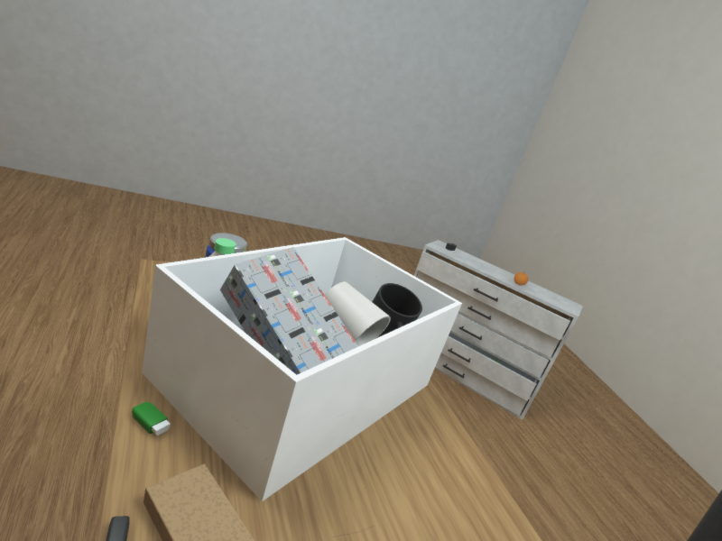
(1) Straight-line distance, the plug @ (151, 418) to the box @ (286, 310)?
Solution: Looks like 209 mm.
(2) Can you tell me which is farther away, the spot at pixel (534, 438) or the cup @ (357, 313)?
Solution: The spot at pixel (534, 438) is further away.
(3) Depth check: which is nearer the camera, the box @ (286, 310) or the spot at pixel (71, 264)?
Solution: That's the box @ (286, 310).
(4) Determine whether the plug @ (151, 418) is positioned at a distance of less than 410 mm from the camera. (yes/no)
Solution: no
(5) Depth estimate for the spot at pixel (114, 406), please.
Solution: Roughly 1678 mm.
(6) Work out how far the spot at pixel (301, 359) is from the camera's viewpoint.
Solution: It's about 541 mm away.
